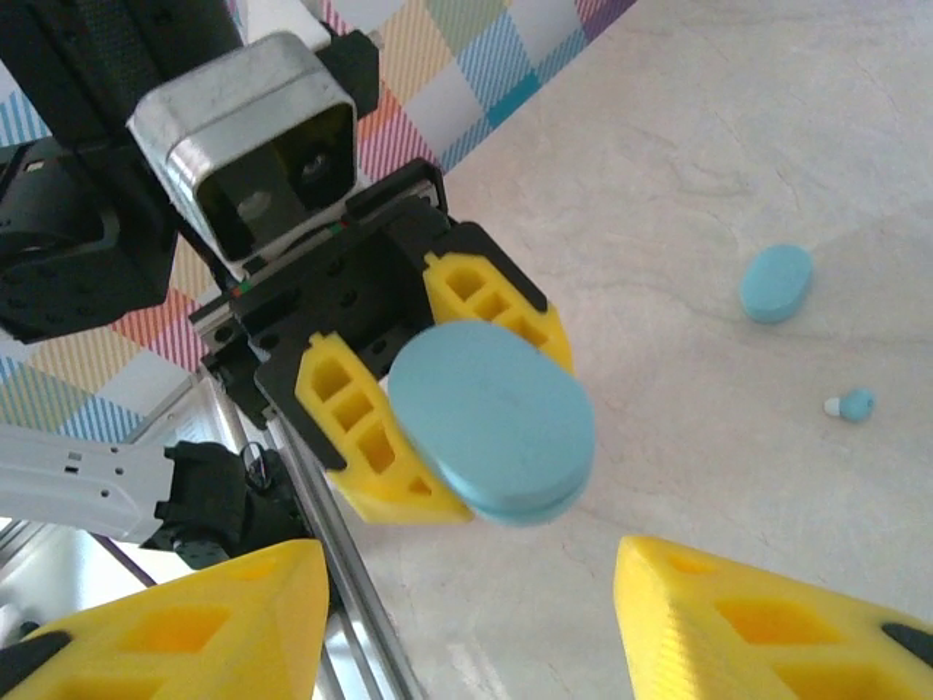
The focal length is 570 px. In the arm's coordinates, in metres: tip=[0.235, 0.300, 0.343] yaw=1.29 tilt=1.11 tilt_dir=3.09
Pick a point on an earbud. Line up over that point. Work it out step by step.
Earbud: at (846, 406)
Spot straight below the gripper: (705, 689)
Error right in the image ≈ 0.124 m
Error up in the image ≈ 0.153 m
Image right, in the arm's axes = (cos(yaw), sin(yaw)) = (cos(1.29), sin(1.29)) = (0.277, 0.961)
Image up, in the arm's axes = (-sin(yaw), cos(yaw)) = (-0.961, 0.277)
Move = error right · image right + error up · image up = 0.124 · (0.277, 0.961) + 0.153 · (-0.961, 0.277) = (-0.113, 0.162) m
New position = tip + move = (0.235, 0.300) + (-0.113, 0.162) = (0.122, 0.462) m
Length of the move = √((-0.113)² + 0.162²) = 0.198 m
Lined up before the move (within 0.02 m)? 0.198 ≥ 0.02, so no
